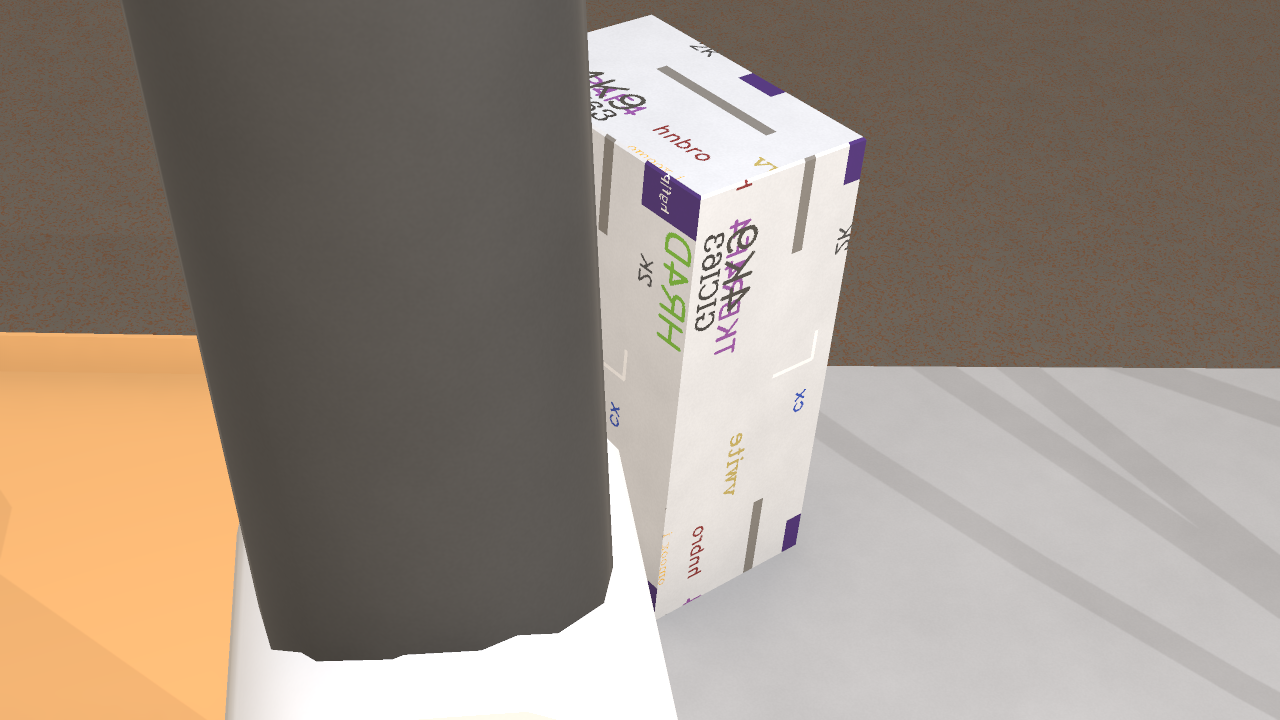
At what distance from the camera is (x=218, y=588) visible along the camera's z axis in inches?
22.01

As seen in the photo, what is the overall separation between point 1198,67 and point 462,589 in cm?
291.1

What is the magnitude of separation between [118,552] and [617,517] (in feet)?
0.900

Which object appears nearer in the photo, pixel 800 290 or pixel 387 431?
pixel 387 431

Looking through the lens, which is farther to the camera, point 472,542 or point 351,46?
point 472,542

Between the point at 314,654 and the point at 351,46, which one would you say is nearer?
the point at 351,46

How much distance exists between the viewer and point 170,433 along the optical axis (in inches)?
24.51

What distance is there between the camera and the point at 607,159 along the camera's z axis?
1.630 feet

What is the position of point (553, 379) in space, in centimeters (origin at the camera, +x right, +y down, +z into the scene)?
(-1.4, 0.3, 27.8)

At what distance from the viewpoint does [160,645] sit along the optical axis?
0.536 m

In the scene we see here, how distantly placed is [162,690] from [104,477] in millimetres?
109

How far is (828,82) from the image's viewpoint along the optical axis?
9.175 ft

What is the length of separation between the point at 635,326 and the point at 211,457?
0.191m

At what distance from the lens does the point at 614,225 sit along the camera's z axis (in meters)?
0.505

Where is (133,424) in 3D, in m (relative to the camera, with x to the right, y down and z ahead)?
(-0.190, 0.024, 0.625)

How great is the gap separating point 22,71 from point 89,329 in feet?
2.408

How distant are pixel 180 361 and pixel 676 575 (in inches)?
8.79

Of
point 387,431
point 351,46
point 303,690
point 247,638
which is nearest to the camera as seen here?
point 351,46

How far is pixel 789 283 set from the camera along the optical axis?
51.7 cm

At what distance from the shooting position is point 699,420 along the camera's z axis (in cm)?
52.2

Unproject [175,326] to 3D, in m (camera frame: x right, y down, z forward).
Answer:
(-0.586, -0.042, 2.097)

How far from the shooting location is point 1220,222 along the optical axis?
2.512 metres

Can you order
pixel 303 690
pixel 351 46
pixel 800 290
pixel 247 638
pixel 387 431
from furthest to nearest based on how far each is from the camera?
pixel 800 290 → pixel 247 638 → pixel 303 690 → pixel 387 431 → pixel 351 46
